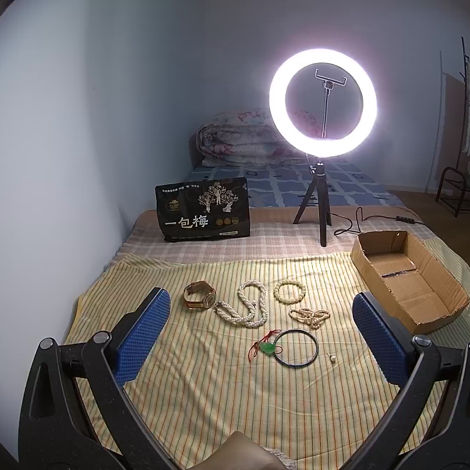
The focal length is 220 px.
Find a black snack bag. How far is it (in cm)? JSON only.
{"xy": [212, 209], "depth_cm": 54.5}
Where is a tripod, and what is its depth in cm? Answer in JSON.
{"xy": [318, 183], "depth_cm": 52.5}
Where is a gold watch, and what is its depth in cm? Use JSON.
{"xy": [200, 286], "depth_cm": 40.6}
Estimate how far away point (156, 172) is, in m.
0.77
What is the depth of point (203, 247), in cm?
53.6
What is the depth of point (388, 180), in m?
1.81
